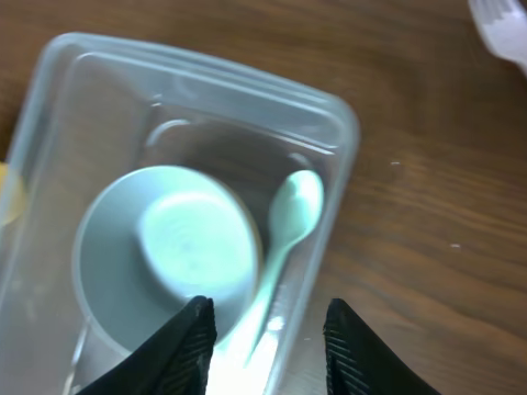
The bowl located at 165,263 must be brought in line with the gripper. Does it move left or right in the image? right
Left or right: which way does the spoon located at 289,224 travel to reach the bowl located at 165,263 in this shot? left
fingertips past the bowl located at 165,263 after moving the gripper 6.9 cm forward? no
